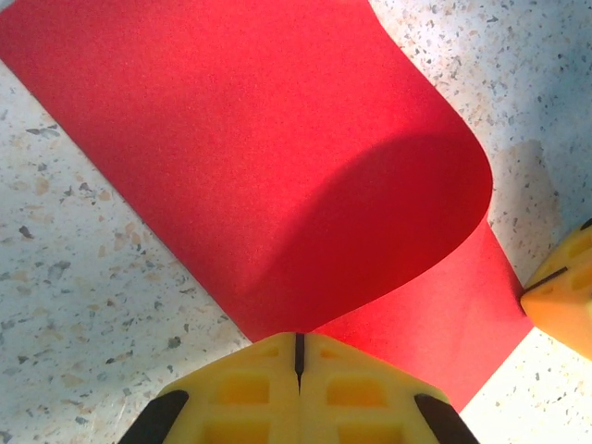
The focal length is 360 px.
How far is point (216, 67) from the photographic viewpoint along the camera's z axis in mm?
103

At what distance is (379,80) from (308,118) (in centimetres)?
2.9

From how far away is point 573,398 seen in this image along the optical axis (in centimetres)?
16.5

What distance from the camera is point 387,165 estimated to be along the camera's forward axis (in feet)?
0.403

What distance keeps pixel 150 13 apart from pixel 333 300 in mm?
100

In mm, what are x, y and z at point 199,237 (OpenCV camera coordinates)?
(-28, 5, 104)

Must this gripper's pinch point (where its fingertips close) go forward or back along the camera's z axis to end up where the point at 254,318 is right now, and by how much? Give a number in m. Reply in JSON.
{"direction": "forward", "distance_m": 0.018}

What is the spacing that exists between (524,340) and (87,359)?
16.5 cm

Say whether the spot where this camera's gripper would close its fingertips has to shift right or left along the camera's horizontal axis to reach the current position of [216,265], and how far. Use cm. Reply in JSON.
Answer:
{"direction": "left", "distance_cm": 2.5}

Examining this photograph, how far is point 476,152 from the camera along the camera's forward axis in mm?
135

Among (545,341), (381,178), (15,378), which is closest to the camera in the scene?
(15,378)

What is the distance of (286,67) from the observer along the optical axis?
0.360 feet

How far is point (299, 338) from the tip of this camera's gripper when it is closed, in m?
0.010

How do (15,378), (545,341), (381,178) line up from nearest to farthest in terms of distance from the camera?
(15,378) → (381,178) → (545,341)

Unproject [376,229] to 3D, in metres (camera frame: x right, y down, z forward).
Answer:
(0.028, 0.003, 0.123)

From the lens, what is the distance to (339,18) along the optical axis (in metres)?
0.114

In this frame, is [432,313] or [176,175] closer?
[176,175]

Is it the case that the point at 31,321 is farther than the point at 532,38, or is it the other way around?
the point at 532,38

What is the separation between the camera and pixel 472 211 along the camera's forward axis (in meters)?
0.136

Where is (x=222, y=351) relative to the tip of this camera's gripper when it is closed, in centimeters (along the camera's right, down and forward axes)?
(-2.4, 0.5, 1.6)

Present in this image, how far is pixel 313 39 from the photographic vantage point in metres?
0.112

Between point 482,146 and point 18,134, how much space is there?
14.9 centimetres

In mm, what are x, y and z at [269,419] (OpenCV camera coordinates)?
(-4, 30, 54)

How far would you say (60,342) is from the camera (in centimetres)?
9.5

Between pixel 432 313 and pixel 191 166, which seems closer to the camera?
pixel 191 166

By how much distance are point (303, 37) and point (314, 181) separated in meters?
0.045

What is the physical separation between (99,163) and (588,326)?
0.158 meters
